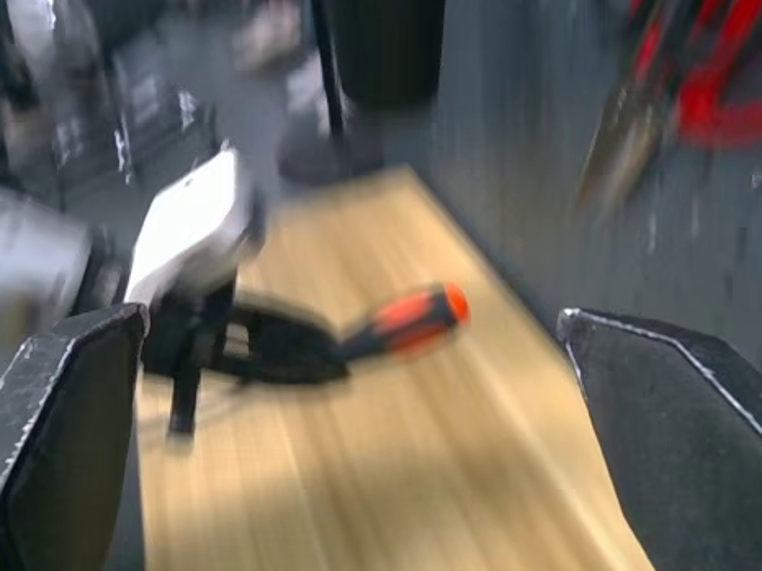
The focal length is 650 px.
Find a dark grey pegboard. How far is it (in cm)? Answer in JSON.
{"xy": [723, 246], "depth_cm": 27.7}
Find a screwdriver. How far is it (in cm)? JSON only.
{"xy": [421, 318], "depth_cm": 30.2}
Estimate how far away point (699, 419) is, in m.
0.073
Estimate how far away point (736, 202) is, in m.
0.263
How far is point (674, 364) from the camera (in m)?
0.078
